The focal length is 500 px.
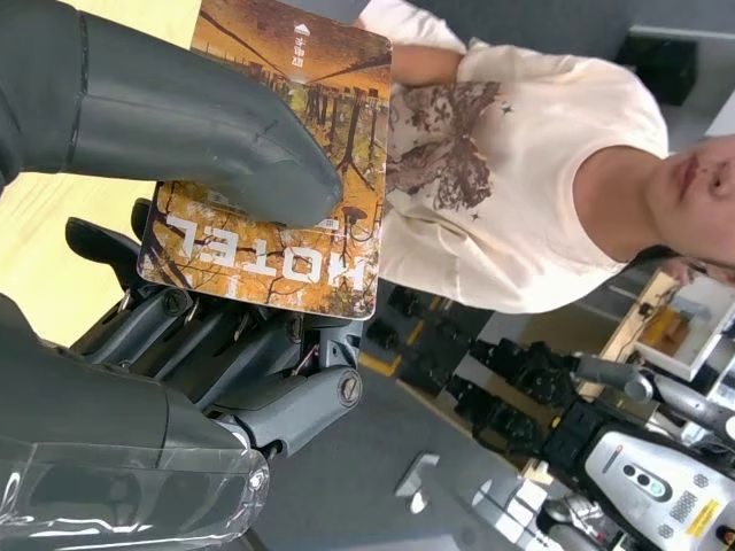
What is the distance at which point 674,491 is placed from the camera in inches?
59.84

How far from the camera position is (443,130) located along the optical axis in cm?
81.6

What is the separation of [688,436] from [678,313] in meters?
0.922

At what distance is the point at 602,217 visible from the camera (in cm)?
69.9

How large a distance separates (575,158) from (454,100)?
0.708ft

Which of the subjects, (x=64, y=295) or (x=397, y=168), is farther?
(x=397, y=168)

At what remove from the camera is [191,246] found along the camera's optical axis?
0.370ft

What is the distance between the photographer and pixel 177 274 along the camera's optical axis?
111mm

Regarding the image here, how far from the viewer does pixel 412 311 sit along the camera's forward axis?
2406 mm

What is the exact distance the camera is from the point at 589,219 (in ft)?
2.334

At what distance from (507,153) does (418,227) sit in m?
0.172

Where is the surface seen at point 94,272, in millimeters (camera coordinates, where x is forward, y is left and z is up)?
(462, 269, 3)

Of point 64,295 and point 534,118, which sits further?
point 534,118

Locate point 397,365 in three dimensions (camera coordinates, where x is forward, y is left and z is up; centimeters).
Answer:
(244.2, -14.2, -44.2)

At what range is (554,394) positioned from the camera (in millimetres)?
1857

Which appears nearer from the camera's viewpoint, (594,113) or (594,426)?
(594,113)

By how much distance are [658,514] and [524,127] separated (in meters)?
1.349

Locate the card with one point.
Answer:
[294, 68]
